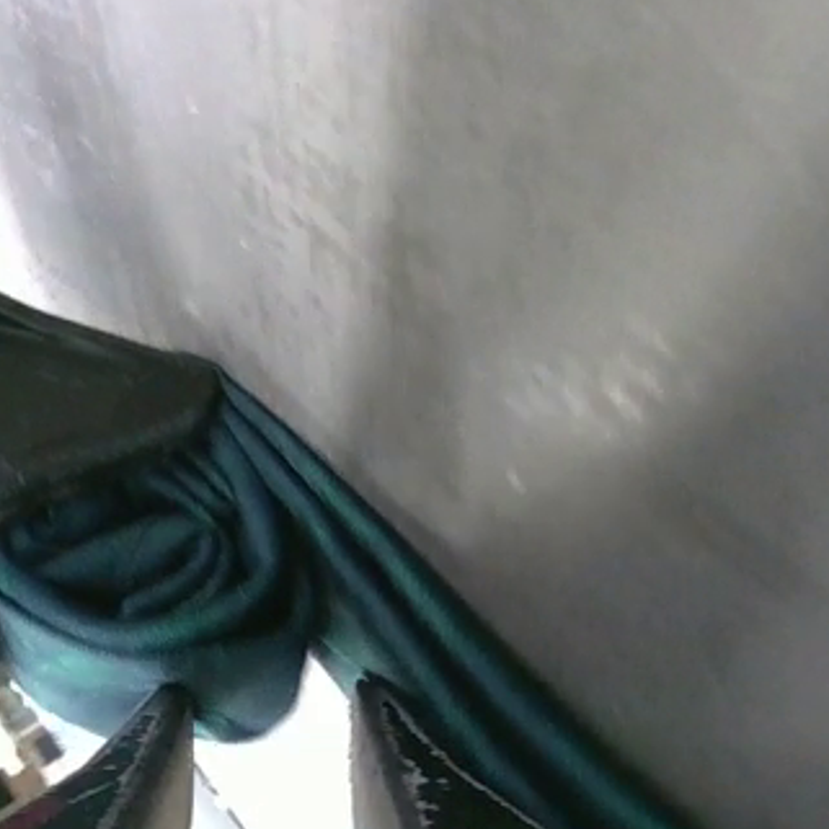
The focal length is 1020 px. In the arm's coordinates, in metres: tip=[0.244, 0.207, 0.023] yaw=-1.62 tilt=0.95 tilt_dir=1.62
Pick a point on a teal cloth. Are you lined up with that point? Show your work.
Teal cloth: at (200, 572)
Spot straight below the gripper: (274, 703)
Gap right in the image: about -0.010 m
Gap up in the image: about 0.025 m
Image right, in the arm's axes = (cos(yaw), sin(yaw)) = (cos(-1.62), sin(-1.62)) = (-0.049, -0.999)
Image up, in the arm's axes = (-sin(yaw), cos(yaw)) = (0.999, -0.049)
Move = gap right * image right + gap up * image up = -0.010 * (-0.049, -0.999) + 0.025 * (0.999, -0.049) = (0.025, 0.009) m
New position = tip + move = (0.244, 0.207) + (0.025, 0.009) = (0.269, 0.216) m
Length of the move = sqrt(0.025^2 + 0.009^2) = 0.027 m
Lined up (within 0.02 m)? 0.027 >= 0.02, so no
